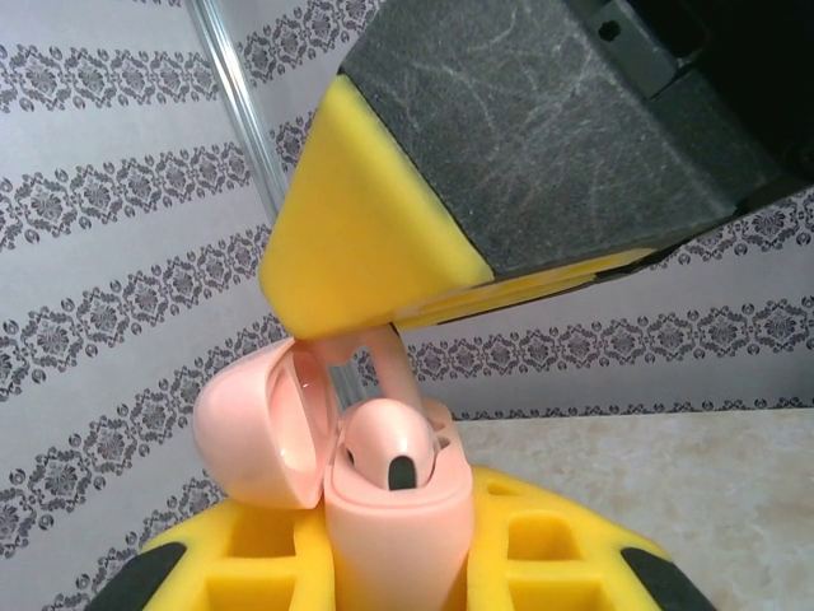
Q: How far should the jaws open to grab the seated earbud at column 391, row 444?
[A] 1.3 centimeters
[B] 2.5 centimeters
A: A
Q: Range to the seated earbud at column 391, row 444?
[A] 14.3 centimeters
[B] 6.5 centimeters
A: B
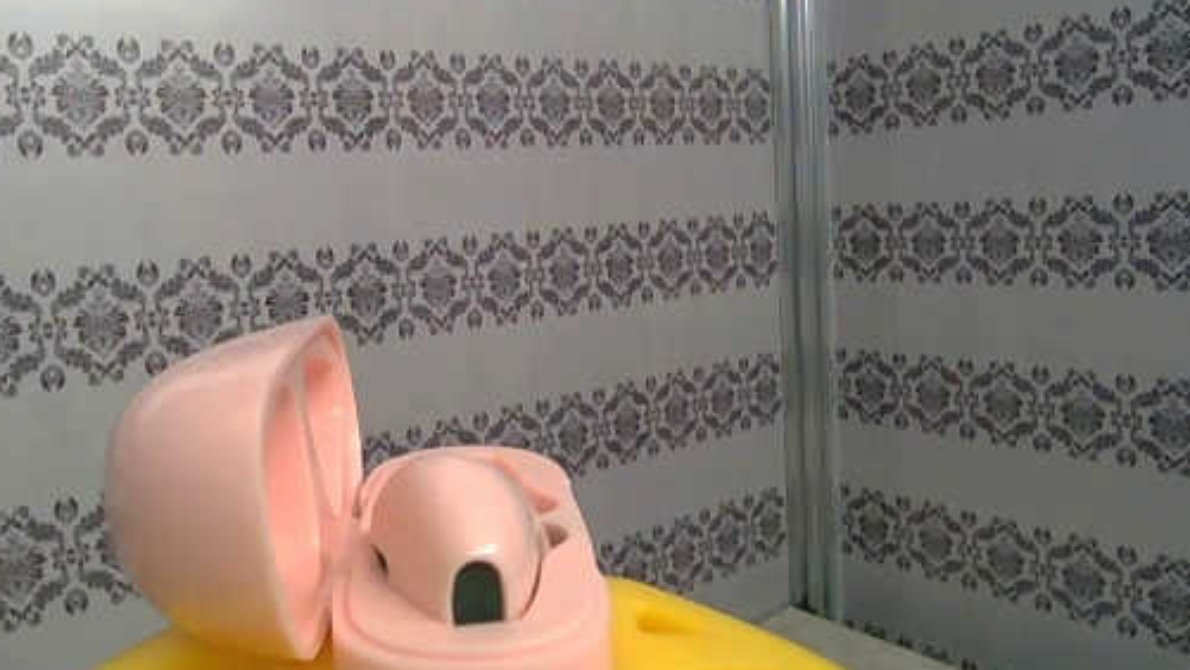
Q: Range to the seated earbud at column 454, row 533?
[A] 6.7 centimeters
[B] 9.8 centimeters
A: A
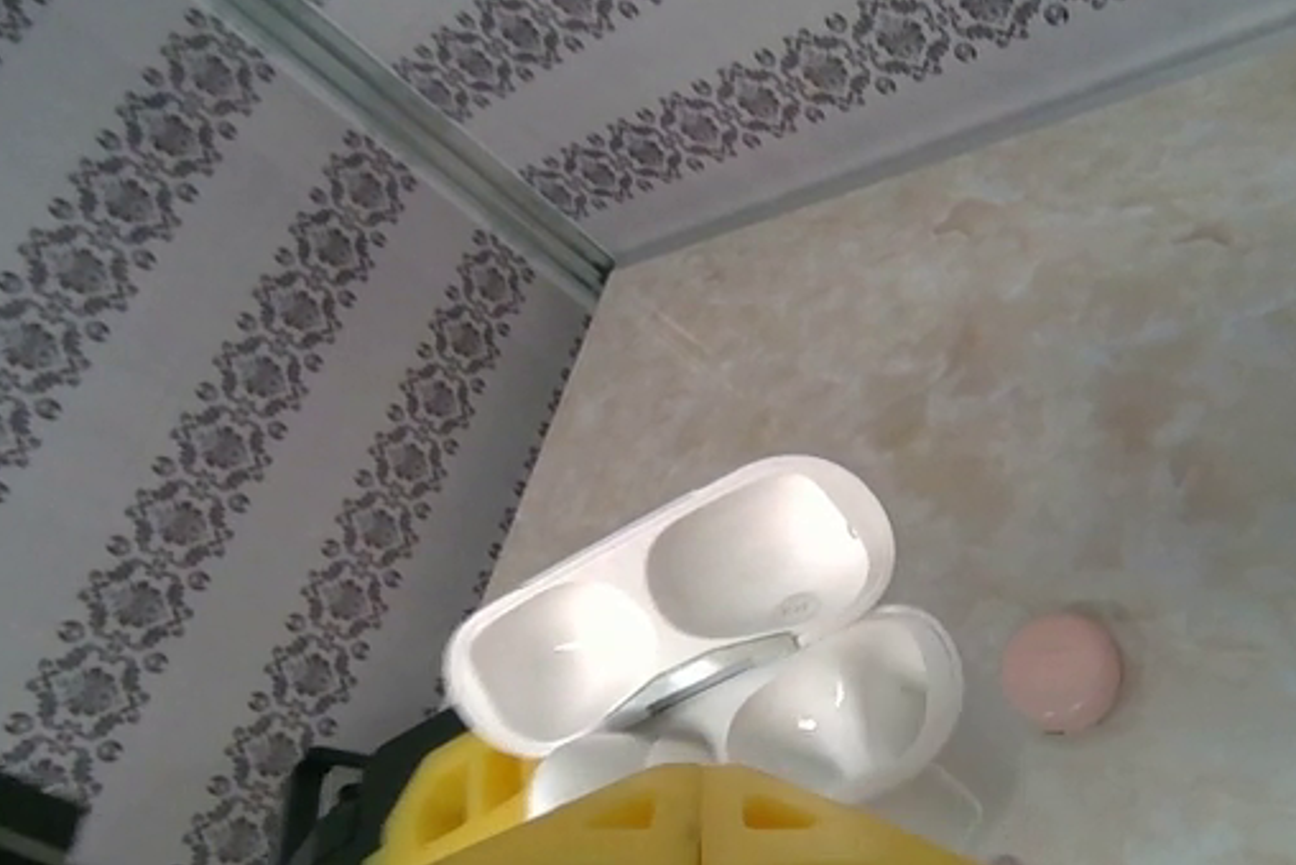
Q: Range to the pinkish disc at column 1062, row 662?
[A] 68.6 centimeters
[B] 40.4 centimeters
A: B
